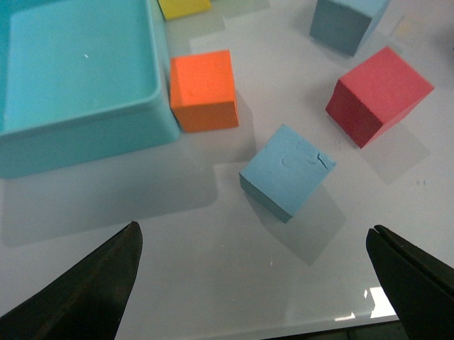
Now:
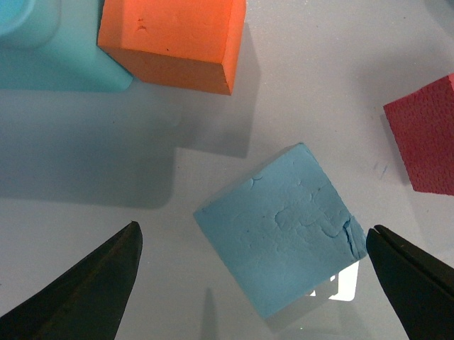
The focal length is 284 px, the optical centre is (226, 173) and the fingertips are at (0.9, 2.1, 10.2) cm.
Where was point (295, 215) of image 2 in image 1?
[291, 158]
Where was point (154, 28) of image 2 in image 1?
[197, 94]
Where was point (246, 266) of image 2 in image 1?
[275, 190]
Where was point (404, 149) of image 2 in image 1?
[344, 126]
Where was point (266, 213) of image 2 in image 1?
[276, 161]
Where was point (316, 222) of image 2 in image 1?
[302, 158]
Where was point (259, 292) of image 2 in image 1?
[286, 202]
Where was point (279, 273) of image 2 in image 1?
[293, 188]
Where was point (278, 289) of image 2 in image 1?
[295, 197]
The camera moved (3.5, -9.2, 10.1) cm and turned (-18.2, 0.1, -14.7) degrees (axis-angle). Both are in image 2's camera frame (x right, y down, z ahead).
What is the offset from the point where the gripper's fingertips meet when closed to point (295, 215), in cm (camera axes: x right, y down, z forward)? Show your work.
Match in image 1: (291, 158)
Lens distortion: small
Corrected for the turn = (291, 158) rotated by (18.2, -0.1, 14.7) degrees = (308, 83)
Disparity in y = 83 − 215 = -132 px
Pixels from centre = 83 − 173 = -90 px
Depth = (focal length × move down − pixels from centre × move ahead) ÷ disparity = (284 × (-9.2) − (-90) × 10.1) ÷ (-132) = (-2612.8 − (-909)) ÷ (-132) = -1703.8 ÷ (-132) = 12.9 cm
Right of the camera = (x − centre x) × depth ÷ focal length = (295 − 226) × 12.9 ÷ 284 = 3.1 cm
Down from the camera = (y − centre y) × depth ÷ focal length = (215 − 173) × 12.9 ÷ 284 = 1.9 cm
Offset = (right, down, depth) − fingertips = (3.1, 1.9, 12.9) − (0.9, 2.1, 10.2) = (2.2, -0.2, 2.7) cm
Between the fingers? no
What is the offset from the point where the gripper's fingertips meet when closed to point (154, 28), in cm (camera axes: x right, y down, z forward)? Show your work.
Match in image 1: (197, 94)
Lens distortion: small
Corrected for the turn = (197, 94) rotated by (18.2, -0.1, 14.7) degrees = (229, -22)
Disparity in x = 229 − 154 = 75 px
Pixels from centre = 229 − 226 = 3 px
Depth = (focal length × move right − pixels from centre × move ahead) ÷ disparity = (284 × 3.5 − 3 × 10.1) ÷ 75 = (994 − 30.3) ÷ 75 = 963.7 ÷ 75 = 12.8 cm
Right of the camera = (x − centre x) × depth ÷ focal length = (154 − 226) × 12.8 ÷ 284 = -3.2 cm
Down from the camera = (y − centre y) × depth ÷ focal length = (28 − 173) × 12.8 ÷ 284 = -6.5 cm
Offset = (right, down, depth) − fingertips = (-3.2, -6.5, 12.8) − (0.9, 2.1, 10.2) = (-4.1, -8.6, 2.6) cm
Between the fingers? no
